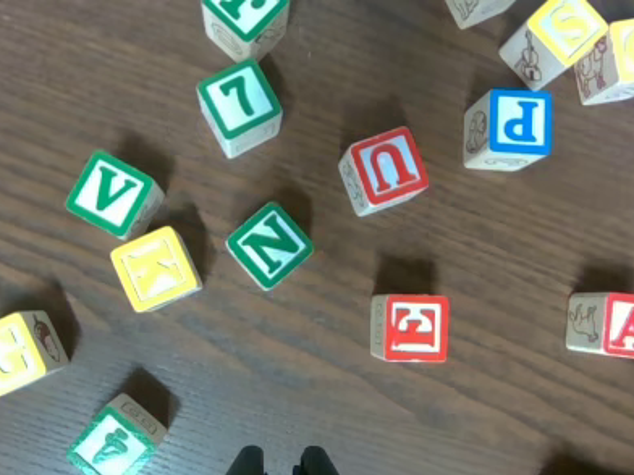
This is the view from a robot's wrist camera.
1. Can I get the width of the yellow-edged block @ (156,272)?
It's about 3.1 cm across.
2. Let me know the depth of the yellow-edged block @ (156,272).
Around 23.2 cm.
